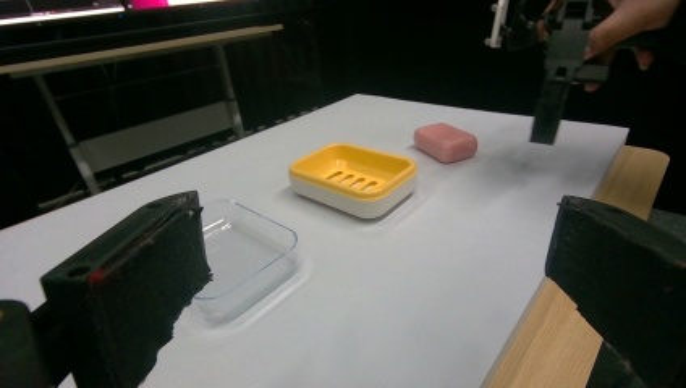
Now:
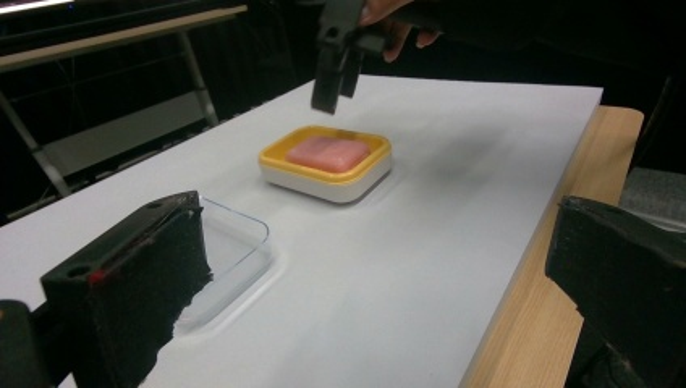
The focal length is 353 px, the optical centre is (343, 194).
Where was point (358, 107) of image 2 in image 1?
[386, 129]
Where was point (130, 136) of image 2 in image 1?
[159, 140]
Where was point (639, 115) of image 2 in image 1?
[665, 158]
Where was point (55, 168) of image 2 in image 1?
[87, 165]
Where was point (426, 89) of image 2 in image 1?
[452, 117]
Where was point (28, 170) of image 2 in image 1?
[62, 164]
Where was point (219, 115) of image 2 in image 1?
[245, 126]
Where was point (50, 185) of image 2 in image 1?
[81, 180]
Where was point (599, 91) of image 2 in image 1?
[625, 131]
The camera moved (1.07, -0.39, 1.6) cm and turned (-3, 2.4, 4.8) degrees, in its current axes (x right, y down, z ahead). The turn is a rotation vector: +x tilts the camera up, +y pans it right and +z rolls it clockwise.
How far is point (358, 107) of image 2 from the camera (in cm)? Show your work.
Same point in image 1: (386, 129)
Lens distortion: small
Without the rotation = (386, 129) rotated by (3, -2.4, -4.8) degrees = (365, 107)
Shift in x = 365 - 358 = 7 px, too small to triangulate
Estimated depth ≈ 56.7 cm
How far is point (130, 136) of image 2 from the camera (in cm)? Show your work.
Same point in image 1: (159, 140)
Lens distortion: small
Without the rotation = (159, 140) rotated by (3, -2.4, -4.8) degrees = (133, 136)
Shift in x = 133 - 130 = 3 px, too small to triangulate
Estimated depth ≈ 174.1 cm
